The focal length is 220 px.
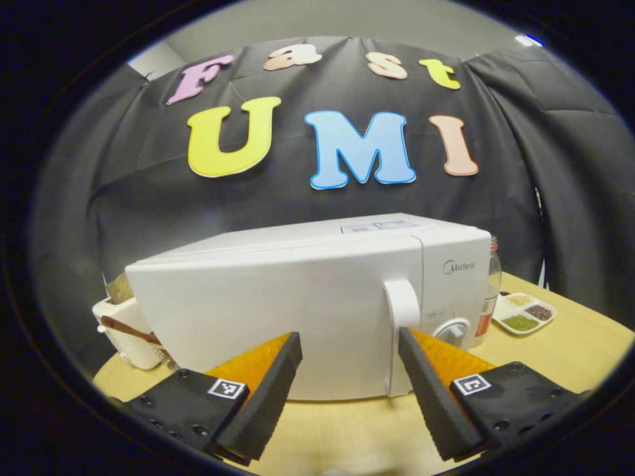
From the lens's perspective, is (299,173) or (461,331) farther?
(299,173)

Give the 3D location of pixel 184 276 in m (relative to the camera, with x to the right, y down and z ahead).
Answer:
(-0.127, 0.039, 0.169)

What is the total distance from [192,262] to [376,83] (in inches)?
34.62

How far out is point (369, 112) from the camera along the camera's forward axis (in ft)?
1.926

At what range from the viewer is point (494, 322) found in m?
0.301

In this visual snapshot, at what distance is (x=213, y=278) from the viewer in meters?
0.166

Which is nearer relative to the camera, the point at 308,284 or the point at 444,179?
the point at 308,284

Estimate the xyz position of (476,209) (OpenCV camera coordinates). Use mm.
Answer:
(552, -117, 583)

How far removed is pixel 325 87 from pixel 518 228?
0.980m

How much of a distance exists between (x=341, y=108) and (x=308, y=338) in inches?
28.88

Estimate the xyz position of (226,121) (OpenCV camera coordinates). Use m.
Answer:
(-0.326, -0.444, 0.570)

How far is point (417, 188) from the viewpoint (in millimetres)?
592

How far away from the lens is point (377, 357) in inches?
6.79

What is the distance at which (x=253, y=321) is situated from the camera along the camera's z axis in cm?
17.1

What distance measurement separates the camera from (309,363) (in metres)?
0.179

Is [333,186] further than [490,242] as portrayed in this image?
Yes

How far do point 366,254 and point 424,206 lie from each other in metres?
0.548

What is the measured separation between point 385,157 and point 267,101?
1.527 feet

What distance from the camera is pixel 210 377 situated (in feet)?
0.240

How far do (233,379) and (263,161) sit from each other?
24.09 inches

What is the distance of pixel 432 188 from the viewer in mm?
592
